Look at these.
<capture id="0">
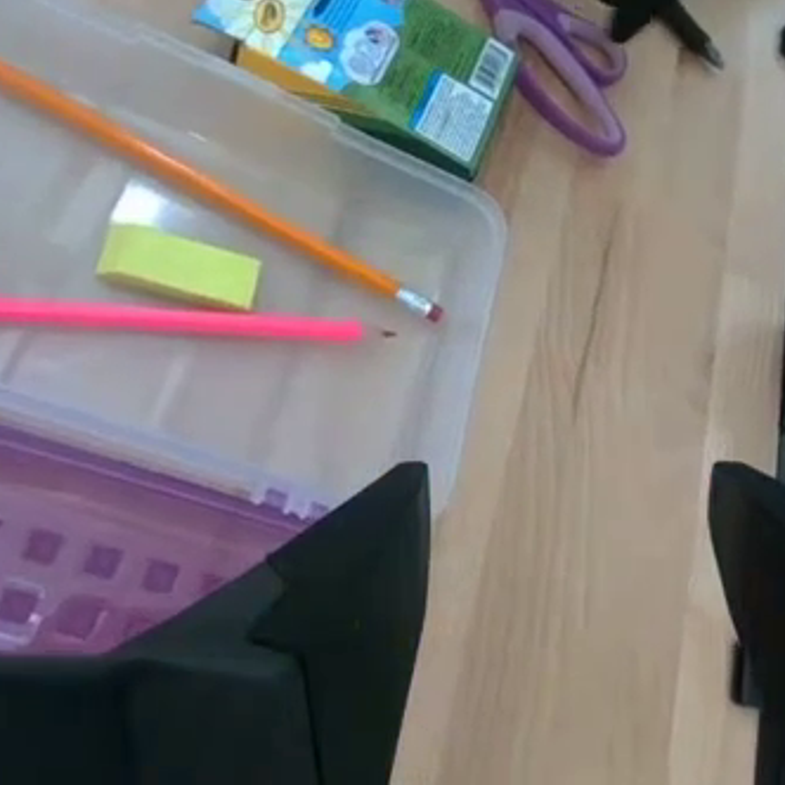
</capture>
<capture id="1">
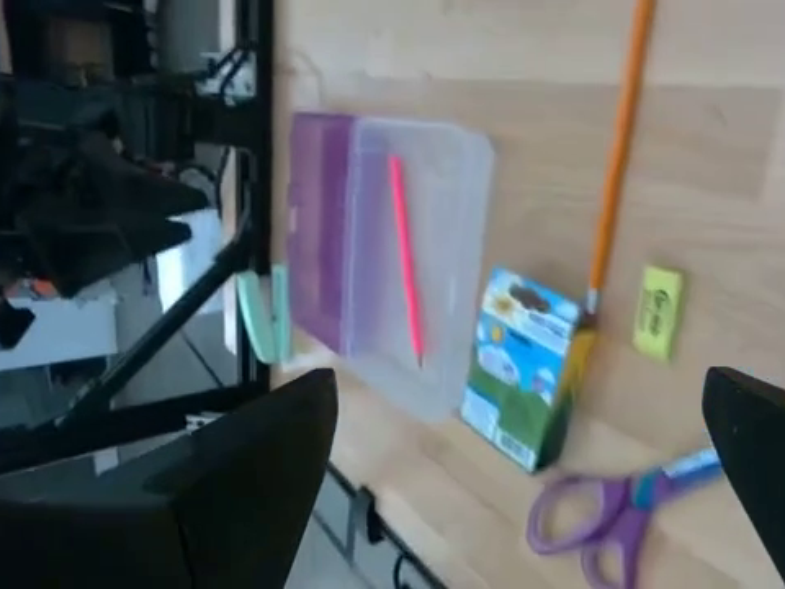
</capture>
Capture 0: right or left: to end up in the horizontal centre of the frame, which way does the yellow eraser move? right
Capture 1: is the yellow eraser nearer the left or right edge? right
